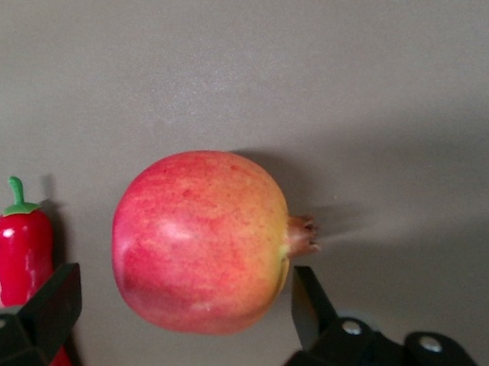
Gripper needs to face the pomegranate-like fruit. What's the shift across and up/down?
Right by 0.8 centimetres and up by 3.1 centimetres.
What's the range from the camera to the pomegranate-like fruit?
12.8 centimetres.
